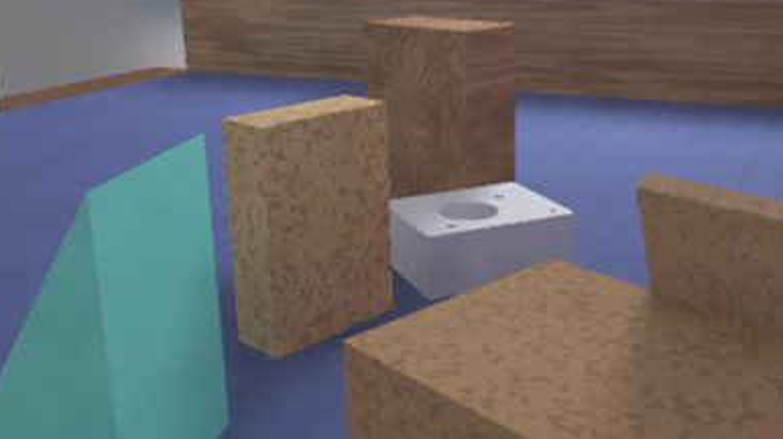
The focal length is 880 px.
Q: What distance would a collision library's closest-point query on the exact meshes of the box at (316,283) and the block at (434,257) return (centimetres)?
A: 2.3 cm.
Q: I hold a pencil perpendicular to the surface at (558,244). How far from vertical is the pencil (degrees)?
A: 90 deg.
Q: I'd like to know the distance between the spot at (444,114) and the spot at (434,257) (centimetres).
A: 12.1 cm.
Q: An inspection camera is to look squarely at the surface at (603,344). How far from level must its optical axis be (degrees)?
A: 90 deg.
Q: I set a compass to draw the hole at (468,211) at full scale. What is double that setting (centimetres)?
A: 3.6 cm.
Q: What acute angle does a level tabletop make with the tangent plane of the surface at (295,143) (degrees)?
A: 90 deg.
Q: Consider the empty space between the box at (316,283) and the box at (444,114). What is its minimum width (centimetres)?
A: 10.8 cm.
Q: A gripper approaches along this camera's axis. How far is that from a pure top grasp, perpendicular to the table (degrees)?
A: 72 deg.
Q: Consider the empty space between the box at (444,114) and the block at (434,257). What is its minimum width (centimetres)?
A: 0.6 cm.
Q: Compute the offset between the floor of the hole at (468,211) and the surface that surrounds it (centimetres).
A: 0.8 cm.
